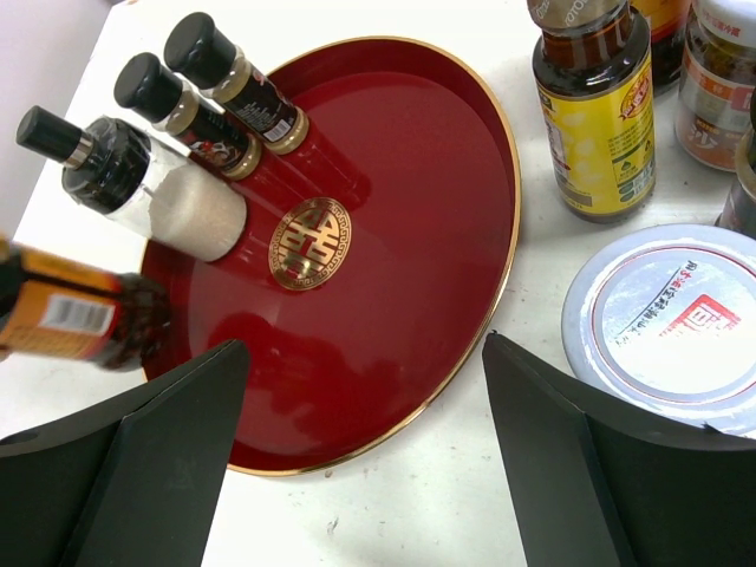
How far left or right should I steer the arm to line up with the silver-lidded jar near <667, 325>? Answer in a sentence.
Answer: The lateral offset of the silver-lidded jar near <667, 325> from the gripper fingertips is 85 mm right.
